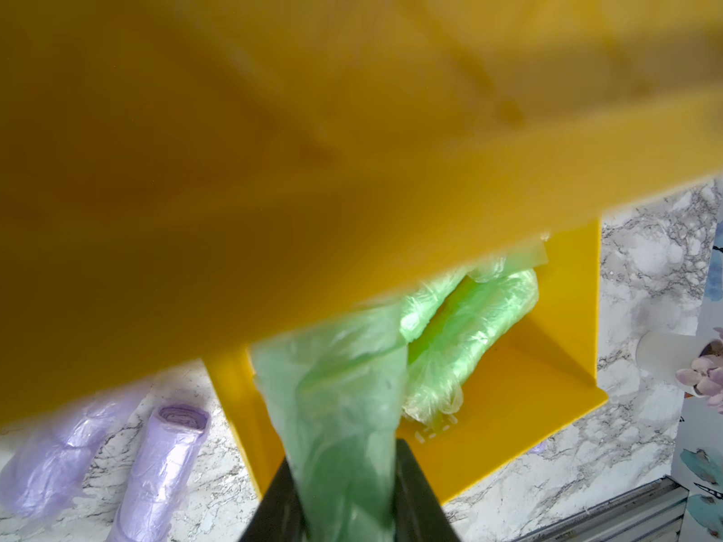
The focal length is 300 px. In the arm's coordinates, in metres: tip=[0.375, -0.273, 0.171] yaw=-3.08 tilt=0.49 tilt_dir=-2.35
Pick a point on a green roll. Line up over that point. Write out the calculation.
Green roll: at (484, 307)
Going straight down, the gripper lands at: (271, 316)
Error right in the picture ≈ 0.099 m
Error up in the picture ≈ 0.024 m
Picture right, in the arm's axes = (cos(yaw), sin(yaw)) = (cos(-3.08), sin(-3.08)) = (-0.998, -0.062)
Picture up, in the arm's axes = (-sin(yaw), cos(yaw)) = (0.062, -0.998)
Move = error right * picture right + error up * picture up = 0.099 * (-0.998, -0.062) + 0.024 * (0.062, -0.998) = (-0.097, -0.030) m
New position = tip + move = (0.375, -0.273) + (-0.097, -0.030) = (0.278, -0.303) m
Length of the move = sqrt((-0.097)^2 + (-0.030)^2) = 0.102 m
Lined up to begin with (within 0.02 m)? 0.102 >= 0.02, so no
